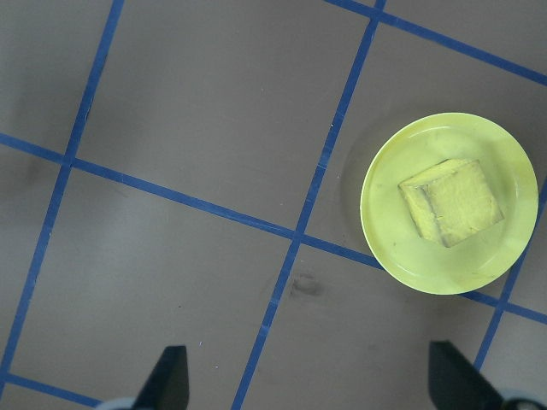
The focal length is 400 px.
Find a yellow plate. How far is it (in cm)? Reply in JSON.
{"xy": [432, 268], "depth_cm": 41.9}
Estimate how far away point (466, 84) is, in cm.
40.6
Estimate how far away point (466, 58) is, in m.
0.403
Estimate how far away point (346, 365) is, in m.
0.428
